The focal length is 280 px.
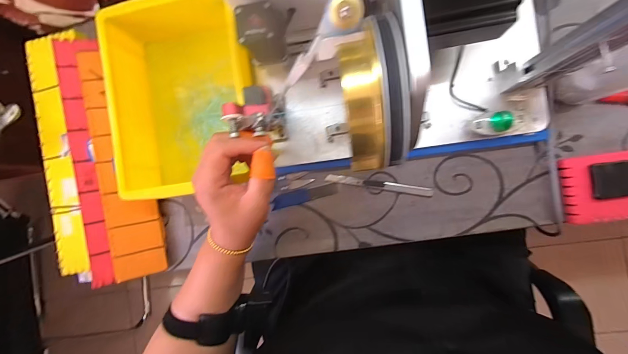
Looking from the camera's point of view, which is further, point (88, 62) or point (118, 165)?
point (88, 62)

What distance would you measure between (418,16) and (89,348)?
2023mm

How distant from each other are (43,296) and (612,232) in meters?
2.064

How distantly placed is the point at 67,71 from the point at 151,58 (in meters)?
0.125

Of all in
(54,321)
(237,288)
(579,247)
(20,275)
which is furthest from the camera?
(54,321)

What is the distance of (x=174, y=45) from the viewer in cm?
44.2

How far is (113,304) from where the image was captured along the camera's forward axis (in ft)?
4.837

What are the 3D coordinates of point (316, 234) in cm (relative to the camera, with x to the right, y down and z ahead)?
(0.3, 8.1, 40.3)

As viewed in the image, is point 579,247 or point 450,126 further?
point 579,247

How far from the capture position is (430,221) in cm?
37.9

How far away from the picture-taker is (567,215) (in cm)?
35.6

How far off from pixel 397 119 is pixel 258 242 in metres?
0.290

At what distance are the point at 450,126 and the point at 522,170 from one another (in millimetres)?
110

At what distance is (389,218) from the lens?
1.265 ft

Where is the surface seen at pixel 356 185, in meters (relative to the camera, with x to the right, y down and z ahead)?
(0.059, 0.011, 0.390)

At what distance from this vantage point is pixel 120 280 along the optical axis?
0.408 meters

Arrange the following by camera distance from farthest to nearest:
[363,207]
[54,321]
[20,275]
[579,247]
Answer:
1. [54,321]
2. [20,275]
3. [579,247]
4. [363,207]

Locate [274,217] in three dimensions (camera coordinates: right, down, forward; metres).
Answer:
(-0.056, 0.058, 0.407)

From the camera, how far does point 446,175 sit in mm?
376

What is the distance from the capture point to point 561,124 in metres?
0.358

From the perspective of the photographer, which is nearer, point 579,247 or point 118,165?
point 118,165

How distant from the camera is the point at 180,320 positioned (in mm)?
324

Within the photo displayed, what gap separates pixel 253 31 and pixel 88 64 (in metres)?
0.276
